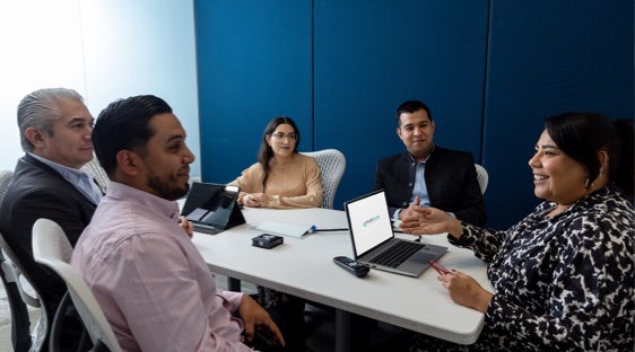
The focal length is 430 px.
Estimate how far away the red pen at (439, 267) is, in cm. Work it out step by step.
Edges: (429, 261), (448, 274)
Actual size parallel to the image plane ≈ 8.1 cm
Size in pixels = sqrt((448 - 429)^2 + (274 - 261)^2) = 23 px
Depth = focal length * actual size / size in pixels = 430 * 8.1 / 23 = 151.4 cm
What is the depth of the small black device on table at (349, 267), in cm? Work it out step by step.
Edges: (333, 258), (368, 273)
Actual size parallel to the image plane ≈ 13.9 cm
Size in pixels = sqrt((368 - 333)^2 + (273 - 258)^2) = 38 px
Depth = focal length * actual size / size in pixels = 430 * 13.9 / 38 = 157.3 cm
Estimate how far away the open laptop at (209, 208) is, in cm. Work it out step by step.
Edges: (181, 212), (242, 212)
Actual size parallel to the image plane ≈ 31.7 cm
Size in pixels = 242 - 181 = 61 px
Depth = focal length * actual size / size in pixels = 430 * 31.7 / 61 = 223.5 cm
